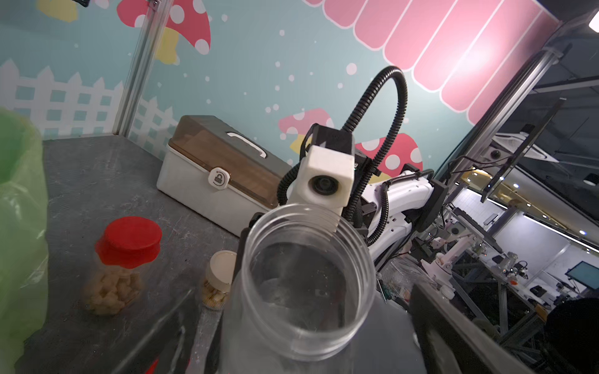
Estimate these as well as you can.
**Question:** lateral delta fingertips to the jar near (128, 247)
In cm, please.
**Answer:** 22.5 centimeters to the left

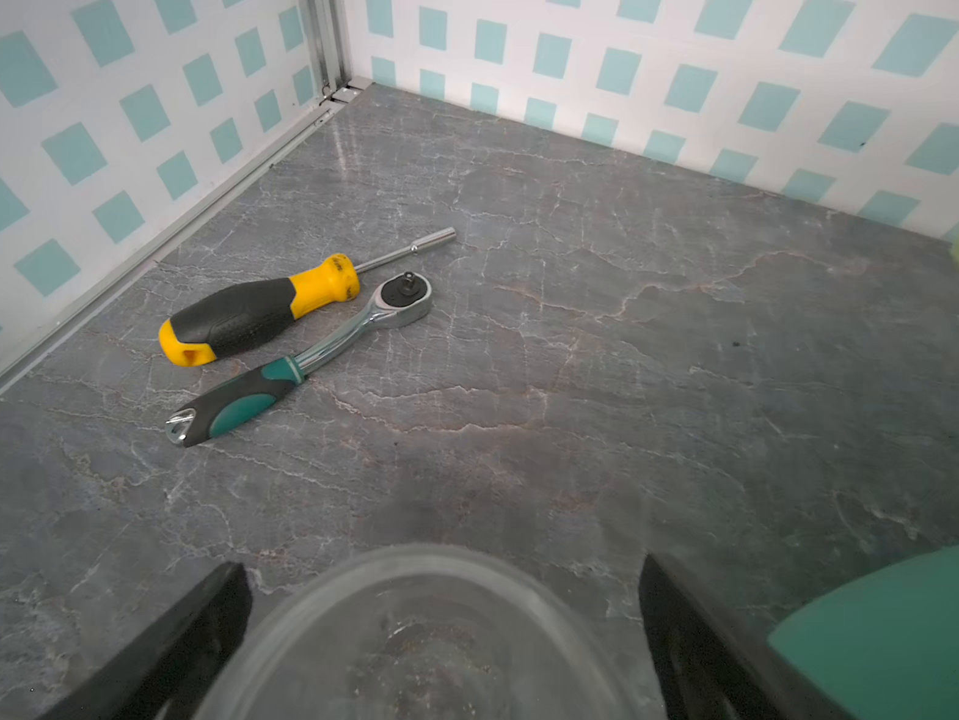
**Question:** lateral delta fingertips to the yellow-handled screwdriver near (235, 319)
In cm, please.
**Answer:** 10.6 centimeters to the left

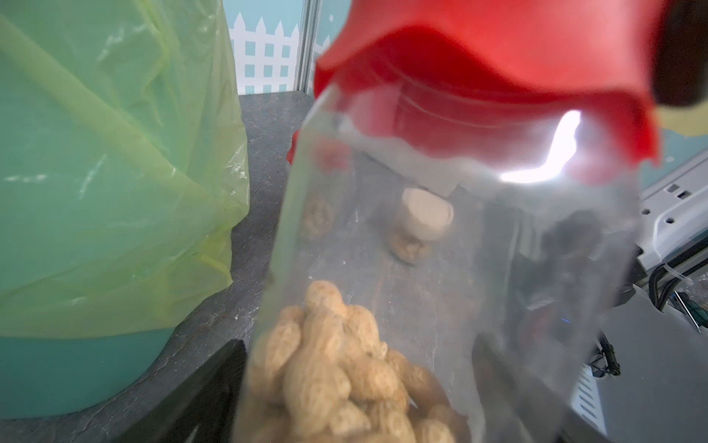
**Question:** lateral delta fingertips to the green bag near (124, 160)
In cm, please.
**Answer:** 8.1 centimeters to the left

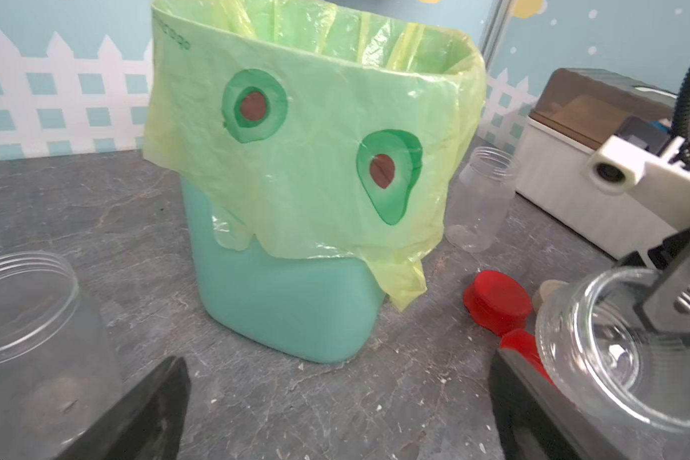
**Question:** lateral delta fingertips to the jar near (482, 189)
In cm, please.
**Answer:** 19.1 centimeters to the right

